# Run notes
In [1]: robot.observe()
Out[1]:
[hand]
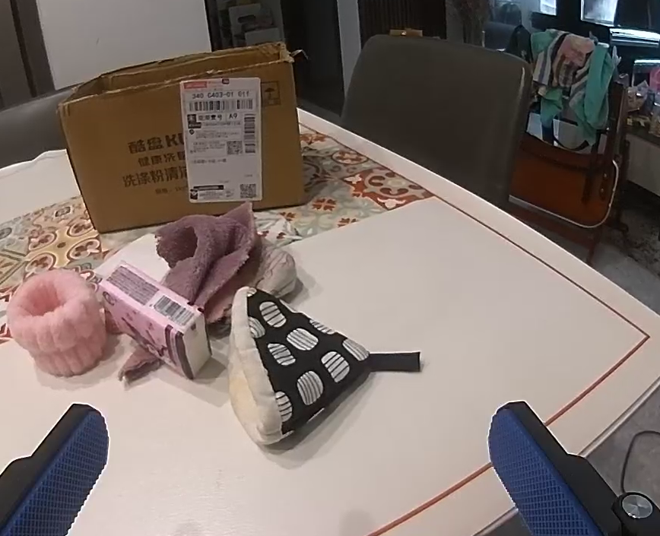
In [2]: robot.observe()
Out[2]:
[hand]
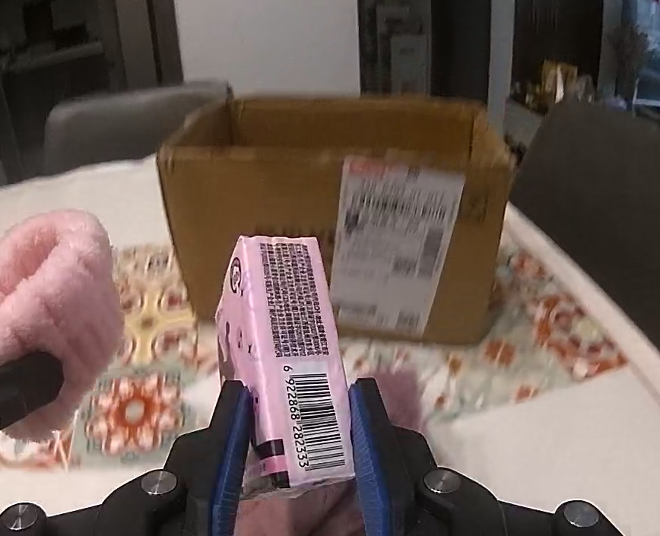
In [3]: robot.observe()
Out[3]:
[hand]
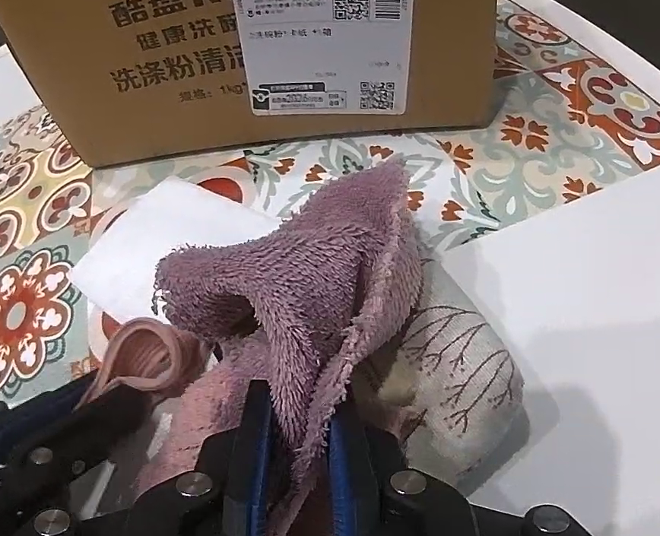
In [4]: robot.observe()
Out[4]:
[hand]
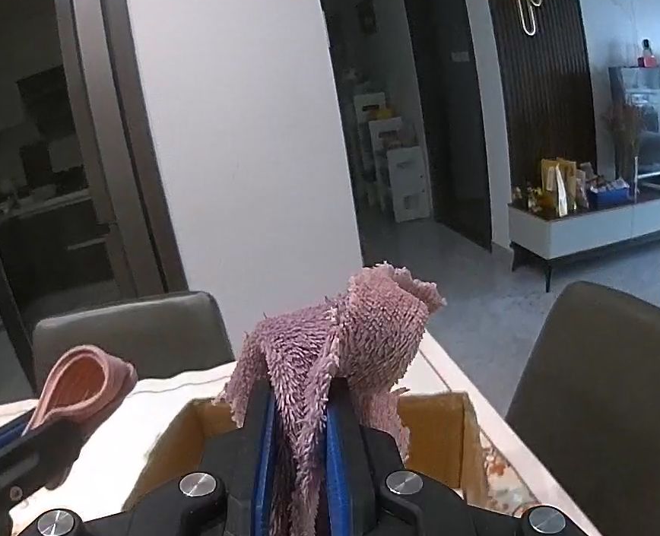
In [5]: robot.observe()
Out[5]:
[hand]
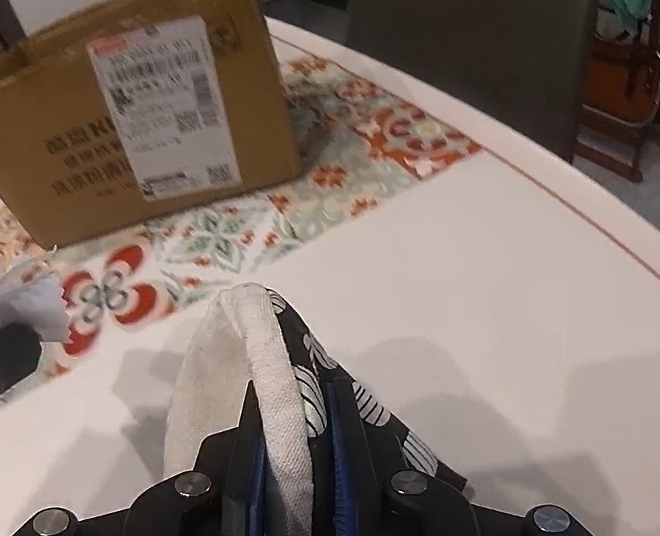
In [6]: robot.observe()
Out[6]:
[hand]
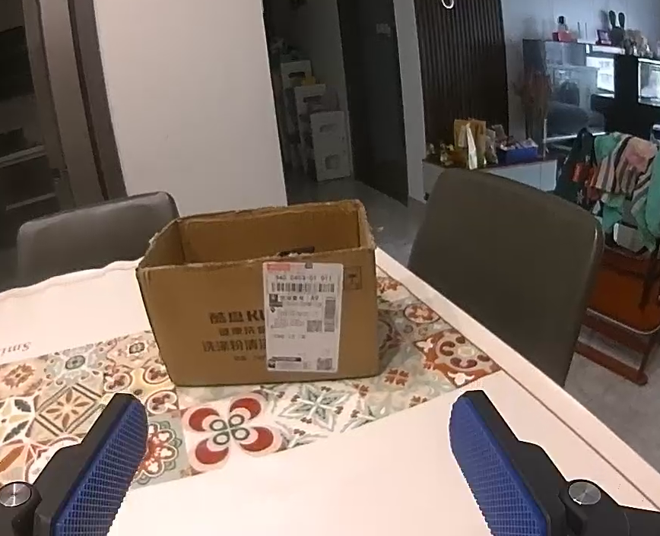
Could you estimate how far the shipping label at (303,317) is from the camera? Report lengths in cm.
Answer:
44.6
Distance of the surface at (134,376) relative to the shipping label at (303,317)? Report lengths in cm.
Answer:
22.9
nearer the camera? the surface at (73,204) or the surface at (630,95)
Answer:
surface at (73,204)
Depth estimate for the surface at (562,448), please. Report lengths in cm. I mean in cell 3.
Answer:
13.0
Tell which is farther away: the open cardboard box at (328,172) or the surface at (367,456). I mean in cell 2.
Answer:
open cardboard box at (328,172)
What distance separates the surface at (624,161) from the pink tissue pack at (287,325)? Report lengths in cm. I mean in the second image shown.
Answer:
50.3
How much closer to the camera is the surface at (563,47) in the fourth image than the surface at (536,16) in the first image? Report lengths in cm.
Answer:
72.2
